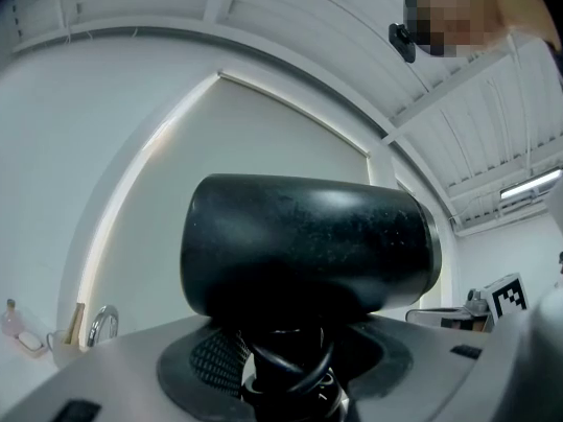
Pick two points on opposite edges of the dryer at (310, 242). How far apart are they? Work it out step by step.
Real size ≈ 7.8 cm
Edge pixels: (310, 179), (310, 318)
Size in pixels = 318 − 179 = 139 px
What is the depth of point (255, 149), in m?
0.878
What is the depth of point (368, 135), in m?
1.311
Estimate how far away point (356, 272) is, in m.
0.072
